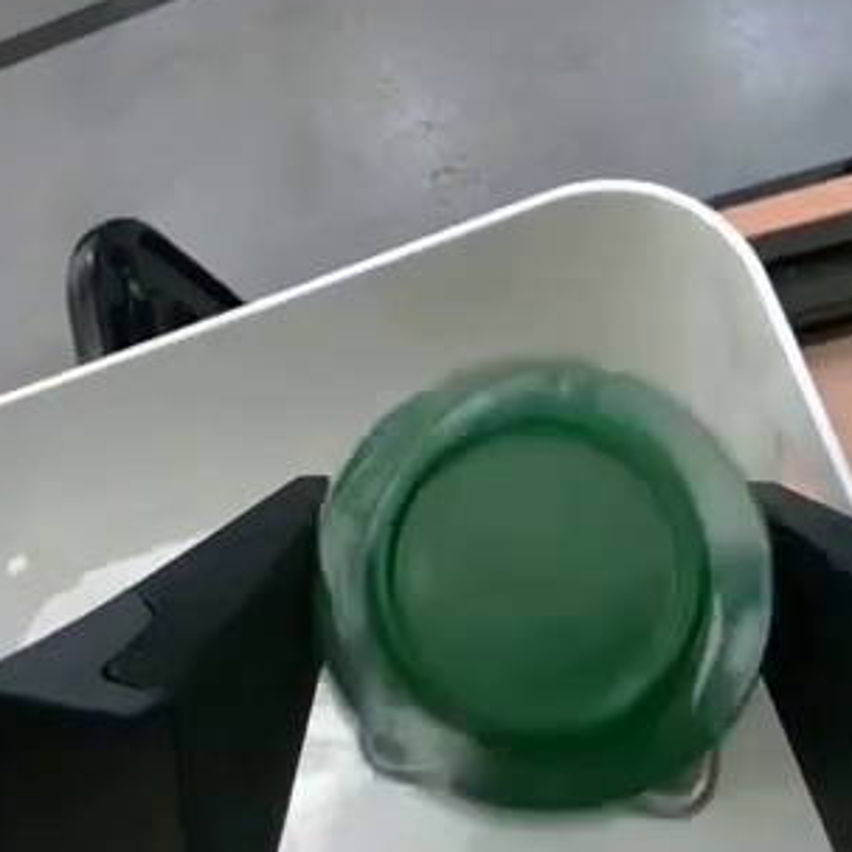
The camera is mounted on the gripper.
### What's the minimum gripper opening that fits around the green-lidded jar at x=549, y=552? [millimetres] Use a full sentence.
The breadth of the green-lidded jar at x=549, y=552 is about 42 mm.

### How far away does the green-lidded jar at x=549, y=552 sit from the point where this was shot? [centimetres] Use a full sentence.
From where the picture was taken, the green-lidded jar at x=549, y=552 is about 8.5 cm away.

